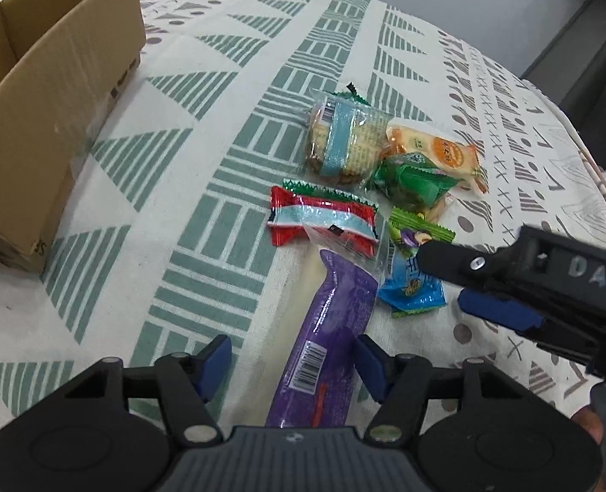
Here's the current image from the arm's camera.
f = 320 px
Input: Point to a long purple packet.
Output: <331, 335>
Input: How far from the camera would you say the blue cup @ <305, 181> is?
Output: This photo doesn't show any blue cup.
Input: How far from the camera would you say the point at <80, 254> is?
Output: Estimated at 0.148 m.
